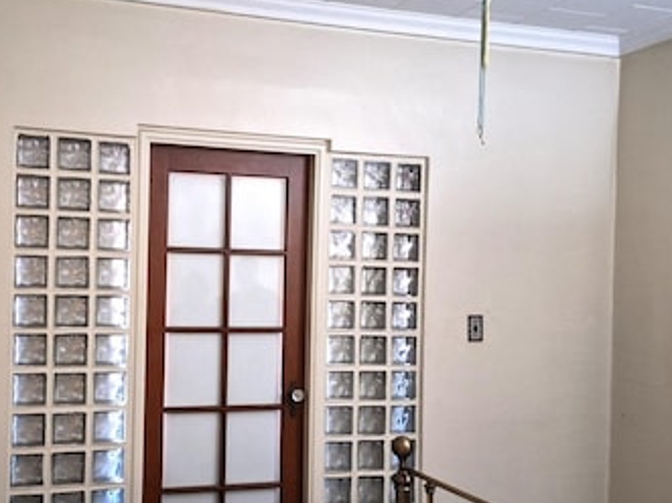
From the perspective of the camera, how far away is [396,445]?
2.72m

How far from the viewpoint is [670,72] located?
3966 mm

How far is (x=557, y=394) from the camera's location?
13.3 feet

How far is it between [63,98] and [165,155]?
18.9 inches

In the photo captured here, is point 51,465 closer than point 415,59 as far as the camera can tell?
Yes

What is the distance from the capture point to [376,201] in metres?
3.78

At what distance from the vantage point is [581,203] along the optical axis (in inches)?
163

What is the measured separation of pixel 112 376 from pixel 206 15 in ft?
5.12

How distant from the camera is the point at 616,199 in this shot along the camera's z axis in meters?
4.19

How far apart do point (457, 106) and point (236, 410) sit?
5.69 feet

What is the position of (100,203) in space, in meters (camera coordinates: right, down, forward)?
(-0.97, -0.20, 3.24)

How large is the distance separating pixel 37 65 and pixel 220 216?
0.97 meters

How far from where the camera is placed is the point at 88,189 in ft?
10.6

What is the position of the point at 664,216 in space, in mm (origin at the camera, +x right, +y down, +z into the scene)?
(1482, -157, 3936)

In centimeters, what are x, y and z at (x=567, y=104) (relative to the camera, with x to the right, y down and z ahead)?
(110, -71, 413)

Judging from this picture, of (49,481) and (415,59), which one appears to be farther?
(415,59)

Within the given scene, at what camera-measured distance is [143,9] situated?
3.29 metres

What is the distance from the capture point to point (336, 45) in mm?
3660

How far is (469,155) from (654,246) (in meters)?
0.95

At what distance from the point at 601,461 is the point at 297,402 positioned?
1.57m

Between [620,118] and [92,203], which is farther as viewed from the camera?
[620,118]
